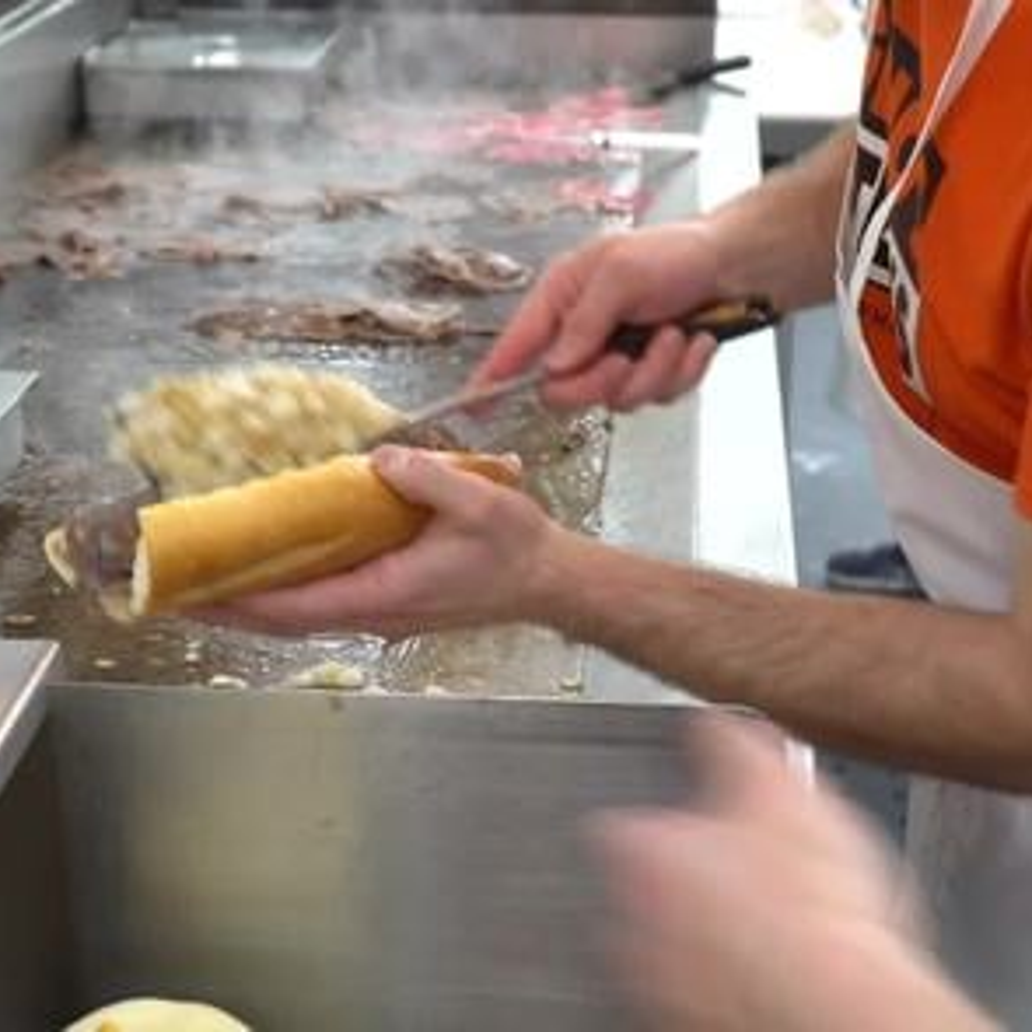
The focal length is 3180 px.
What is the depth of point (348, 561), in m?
1.357
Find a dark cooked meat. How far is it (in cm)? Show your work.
Location: (334, 323)
Opposite edges: (194, 320), (460, 327)
Apparent size = √((460 - 194)² + (327 - 320)²) = 266 px
Real size ≈ 16.9 cm
Distance from the camera = focal length · real size / apparent size = 3180 · 16.9 / 266 = 202.0 cm
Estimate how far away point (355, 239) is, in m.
2.250
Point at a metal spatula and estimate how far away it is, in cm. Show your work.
Location: (620, 344)
Opposite edges: (372, 442), (771, 306)
Apparent size = √((771 - 372)² + (442 - 306)²) = 422 px
Real size ≈ 22.0 cm
Distance from the camera = focal length · real size / apparent size = 3180 · 22.0 / 422 = 165.8 cm
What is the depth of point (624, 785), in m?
1.375
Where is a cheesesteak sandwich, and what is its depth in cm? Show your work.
Location: (243, 491)
Opposite edges: (47, 550), (509, 463)
Apparent size = √((509 - 47)² + (550 - 463)²) = 470 px
Real size ≈ 20.1 cm
Distance from the camera = focal length · real size / apparent size = 3180 · 20.1 / 470 = 136.0 cm
